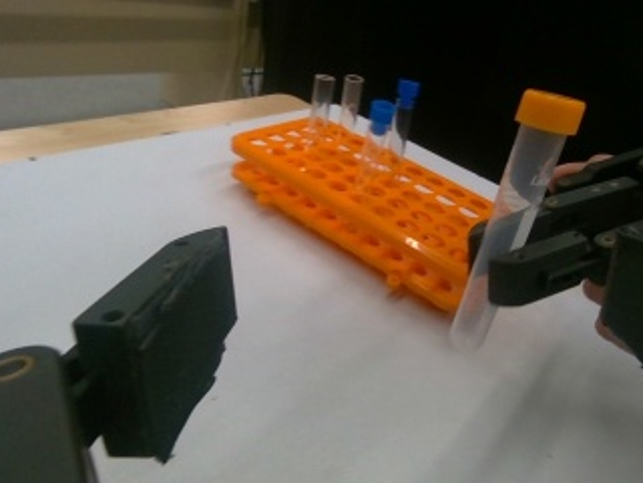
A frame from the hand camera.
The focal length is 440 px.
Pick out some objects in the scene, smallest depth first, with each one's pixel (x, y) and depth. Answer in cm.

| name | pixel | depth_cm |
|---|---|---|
| clear glass test tube | [545, 119] | 14.5 |
| blue-capped tube | [374, 155] | 31.5 |
| orange test tube rack | [412, 226] | 32.9 |
| clear glass test tube | [322, 97] | 35.5 |
| clear glass test tube | [352, 87] | 36.9 |

